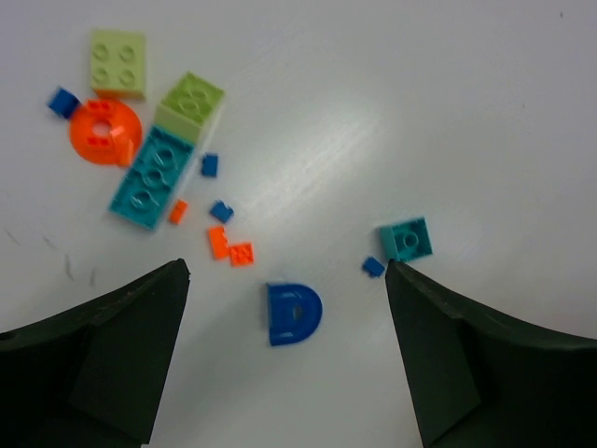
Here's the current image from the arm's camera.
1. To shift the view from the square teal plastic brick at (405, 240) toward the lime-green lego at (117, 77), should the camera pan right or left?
Left.
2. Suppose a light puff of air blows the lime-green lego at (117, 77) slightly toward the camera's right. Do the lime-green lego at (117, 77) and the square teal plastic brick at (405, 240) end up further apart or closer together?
Closer together.
